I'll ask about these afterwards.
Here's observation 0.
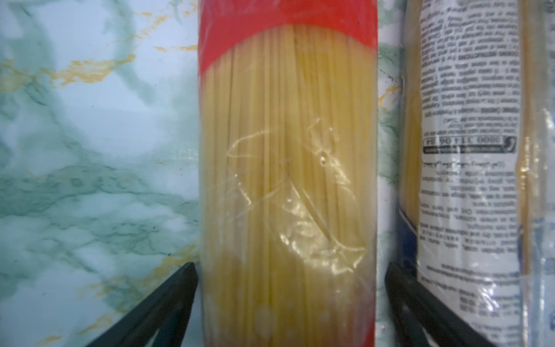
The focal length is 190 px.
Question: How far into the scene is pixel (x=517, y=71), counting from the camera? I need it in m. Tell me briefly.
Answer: Measured from the camera, pixel (x=517, y=71) is 0.082 meters away.

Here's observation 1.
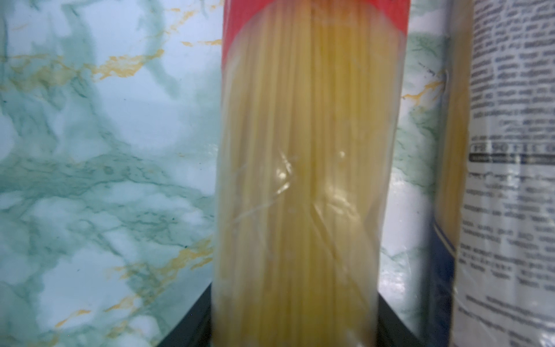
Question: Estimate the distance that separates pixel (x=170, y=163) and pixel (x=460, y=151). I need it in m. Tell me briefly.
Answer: Pixel (x=170, y=163) and pixel (x=460, y=151) sit about 0.135 meters from each other.

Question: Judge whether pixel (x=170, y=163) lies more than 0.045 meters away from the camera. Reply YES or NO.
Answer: YES

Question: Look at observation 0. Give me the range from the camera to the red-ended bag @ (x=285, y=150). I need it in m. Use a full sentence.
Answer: From the lens, the red-ended bag @ (x=285, y=150) is about 0.069 meters away.

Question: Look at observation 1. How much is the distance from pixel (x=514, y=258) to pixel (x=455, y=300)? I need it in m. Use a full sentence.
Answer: A straight line from pixel (x=514, y=258) to pixel (x=455, y=300) would be 0.027 meters long.

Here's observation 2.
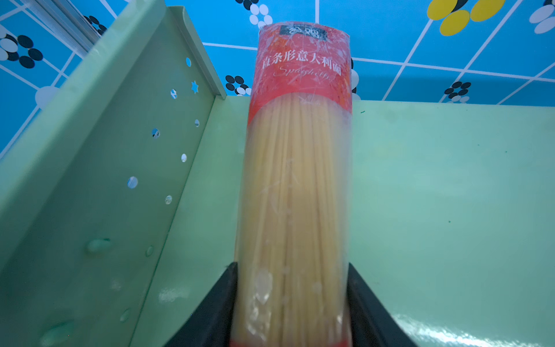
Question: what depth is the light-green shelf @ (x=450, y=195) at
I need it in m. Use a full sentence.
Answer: In this image, the depth of the light-green shelf @ (x=450, y=195) is roughly 0.129 meters.

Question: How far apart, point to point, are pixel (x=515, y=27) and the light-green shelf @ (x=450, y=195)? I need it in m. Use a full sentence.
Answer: distance from pixel (x=515, y=27) to the light-green shelf @ (x=450, y=195) is roughly 0.317 meters

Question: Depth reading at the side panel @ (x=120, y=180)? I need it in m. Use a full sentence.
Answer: The z-distance from the camera to the side panel @ (x=120, y=180) is 0.098 meters.

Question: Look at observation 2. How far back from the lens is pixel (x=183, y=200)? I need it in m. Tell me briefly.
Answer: Along the camera's viewing axis, pixel (x=183, y=200) is 0.142 meters out.

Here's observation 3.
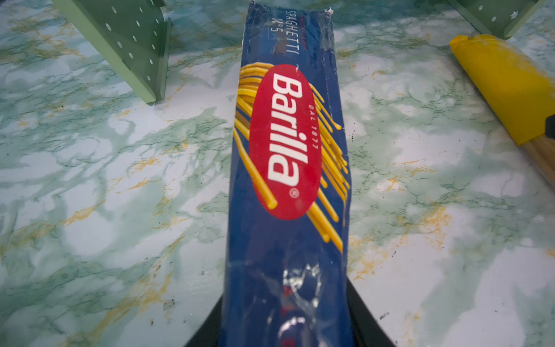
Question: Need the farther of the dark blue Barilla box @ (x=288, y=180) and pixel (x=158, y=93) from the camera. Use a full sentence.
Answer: In terms of distance to the camera, between the dark blue Barilla box @ (x=288, y=180) and pixel (x=158, y=93) the larger belongs to pixel (x=158, y=93).

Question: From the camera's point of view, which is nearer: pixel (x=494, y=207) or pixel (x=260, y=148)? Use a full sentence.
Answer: In the comparison between pixel (x=494, y=207) and pixel (x=260, y=148), the closer to the camera is pixel (x=260, y=148).

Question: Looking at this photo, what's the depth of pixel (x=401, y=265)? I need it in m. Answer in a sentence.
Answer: The distance between the camera and pixel (x=401, y=265) comes out to 0.168 meters.

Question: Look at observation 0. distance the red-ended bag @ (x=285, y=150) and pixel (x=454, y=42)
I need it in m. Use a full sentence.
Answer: Measured in 3D, the distance from the red-ended bag @ (x=285, y=150) to pixel (x=454, y=42) is 0.088 meters.

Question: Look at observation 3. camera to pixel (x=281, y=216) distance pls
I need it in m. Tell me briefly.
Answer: The camera sees pixel (x=281, y=216) at a depth of 0.068 meters.

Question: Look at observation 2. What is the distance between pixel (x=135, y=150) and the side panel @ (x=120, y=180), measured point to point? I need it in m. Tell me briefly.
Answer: Pixel (x=135, y=150) and the side panel @ (x=120, y=180) are 0.016 meters apart.

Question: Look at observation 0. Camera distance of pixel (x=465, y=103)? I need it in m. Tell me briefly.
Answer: The distance between the lens and pixel (x=465, y=103) is 0.084 meters.

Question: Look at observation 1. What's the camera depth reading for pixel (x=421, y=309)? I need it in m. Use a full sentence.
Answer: Seen from the camera, pixel (x=421, y=309) lies at a depth of 0.098 meters.

